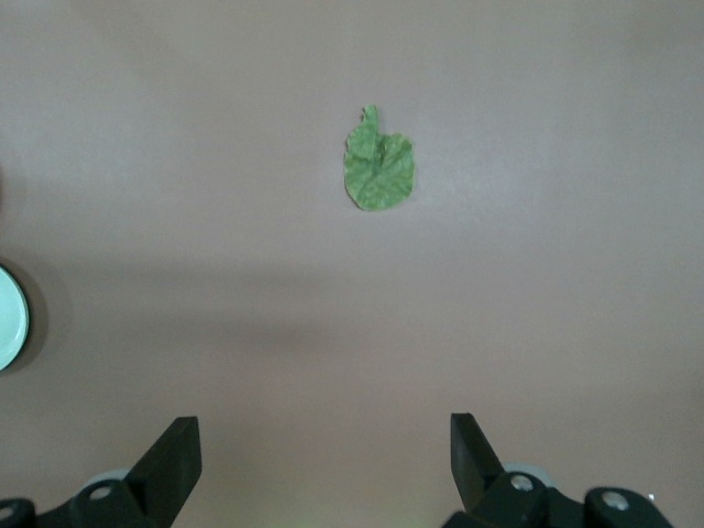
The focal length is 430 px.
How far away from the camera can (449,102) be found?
60.5cm

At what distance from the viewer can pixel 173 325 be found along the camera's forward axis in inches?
25.64

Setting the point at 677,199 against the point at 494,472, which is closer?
the point at 494,472

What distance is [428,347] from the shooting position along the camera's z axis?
648 mm

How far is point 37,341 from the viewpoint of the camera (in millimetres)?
659

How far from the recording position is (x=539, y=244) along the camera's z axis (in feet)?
2.054

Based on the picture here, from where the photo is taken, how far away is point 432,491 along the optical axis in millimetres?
676

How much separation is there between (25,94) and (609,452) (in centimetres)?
103.5

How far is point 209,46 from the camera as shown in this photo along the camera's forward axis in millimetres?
601

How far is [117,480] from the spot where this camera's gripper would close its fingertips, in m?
0.075

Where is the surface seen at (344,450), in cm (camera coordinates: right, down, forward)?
(-1.5, 29.2, 67.0)

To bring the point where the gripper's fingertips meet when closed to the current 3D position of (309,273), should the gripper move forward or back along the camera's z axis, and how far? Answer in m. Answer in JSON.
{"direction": "forward", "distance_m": 0.474}

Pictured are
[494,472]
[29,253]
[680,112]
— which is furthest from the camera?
[29,253]

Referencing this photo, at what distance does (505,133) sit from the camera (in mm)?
608

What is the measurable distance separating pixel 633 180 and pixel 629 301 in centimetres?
17.9

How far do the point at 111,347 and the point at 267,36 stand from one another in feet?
1.712

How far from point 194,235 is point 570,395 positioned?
0.623m

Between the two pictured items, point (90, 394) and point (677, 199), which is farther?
point (90, 394)

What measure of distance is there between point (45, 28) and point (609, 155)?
828 mm

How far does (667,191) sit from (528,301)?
0.831 ft

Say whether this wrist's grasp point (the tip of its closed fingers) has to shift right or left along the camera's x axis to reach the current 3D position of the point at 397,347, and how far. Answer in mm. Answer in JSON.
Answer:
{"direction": "right", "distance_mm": 76}

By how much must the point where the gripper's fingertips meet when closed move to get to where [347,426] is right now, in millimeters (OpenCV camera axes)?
(-1, 192, 501)

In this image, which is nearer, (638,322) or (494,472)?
(494,472)

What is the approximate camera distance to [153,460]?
0.119 m

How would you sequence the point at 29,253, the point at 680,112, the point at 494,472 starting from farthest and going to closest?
the point at 29,253
the point at 680,112
the point at 494,472

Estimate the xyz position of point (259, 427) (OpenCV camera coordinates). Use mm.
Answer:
(-150, 255, 668)

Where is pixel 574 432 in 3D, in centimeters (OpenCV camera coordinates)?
(34.4, 26.2, 66.0)
